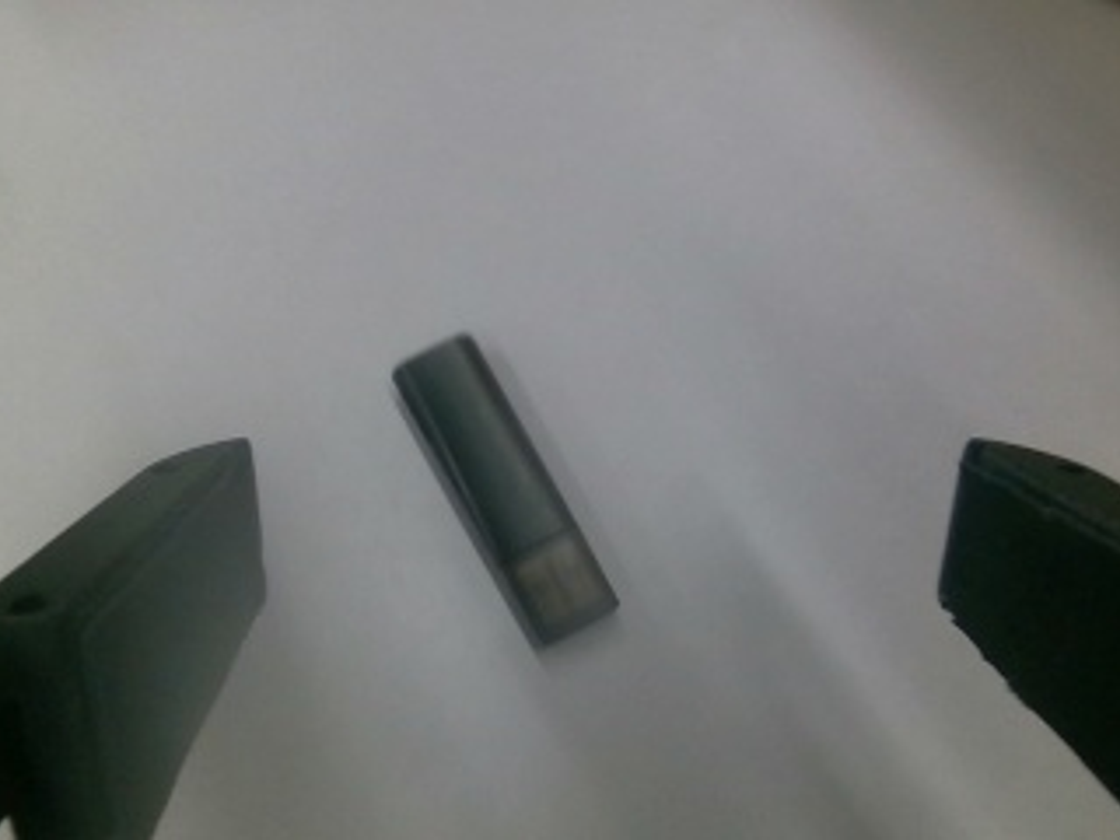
**Question:** the small dark oblong block located at x=456, y=411 how wide
(Unit: centimeters)
**Answer:** 2 cm.

**Question:** Determine the length of the small dark oblong block located at x=456, y=411. (Unit: centimeters)
**Answer:** 6 cm.

